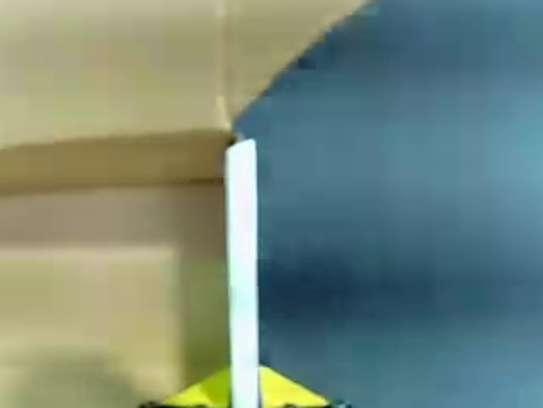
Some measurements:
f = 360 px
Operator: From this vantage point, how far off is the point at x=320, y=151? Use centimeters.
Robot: 11.0 centimeters.
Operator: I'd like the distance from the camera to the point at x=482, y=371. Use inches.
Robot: 4.5 inches.
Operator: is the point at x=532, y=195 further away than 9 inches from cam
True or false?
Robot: False.
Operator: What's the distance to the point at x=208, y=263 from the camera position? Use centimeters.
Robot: 10.2 centimeters.
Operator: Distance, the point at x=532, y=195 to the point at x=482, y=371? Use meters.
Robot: 0.075 meters.
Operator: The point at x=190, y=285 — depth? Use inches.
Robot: 4.0 inches.
